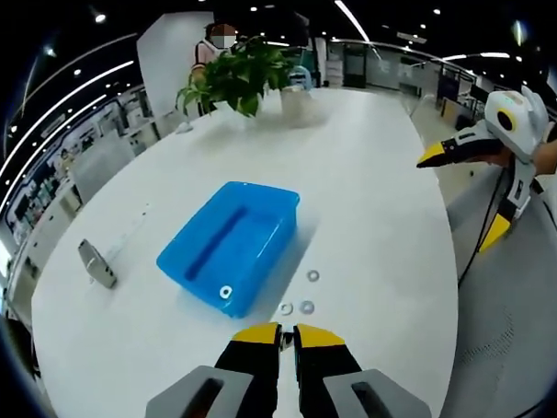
Input: Do you think the point at 238,182 or the point at 407,143 is closer to the camera?
Output: The point at 238,182.
Input: Is the point at 359,342 more distant from the camera than 10 centimetres? (Y/N)
Output: Y.
Input: Between the point at 179,377 and the point at 306,335, what's the distance?
Output: 18 centimetres.
Input: Report the depth value at the point at 150,121.
Output: 207 centimetres.
